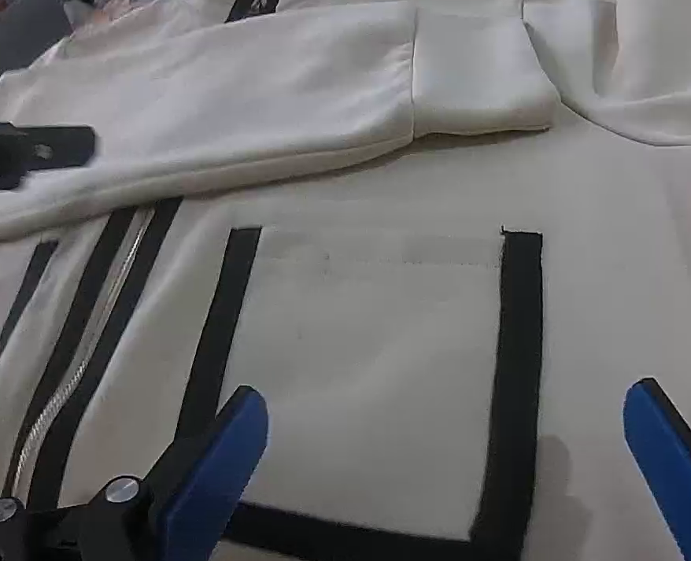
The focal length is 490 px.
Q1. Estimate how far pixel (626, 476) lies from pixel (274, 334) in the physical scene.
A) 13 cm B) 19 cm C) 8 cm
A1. A) 13 cm

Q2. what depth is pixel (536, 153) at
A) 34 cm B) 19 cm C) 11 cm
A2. B) 19 cm

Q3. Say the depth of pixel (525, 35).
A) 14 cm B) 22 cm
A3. B) 22 cm

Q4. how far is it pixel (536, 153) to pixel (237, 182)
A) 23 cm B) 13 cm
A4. B) 13 cm

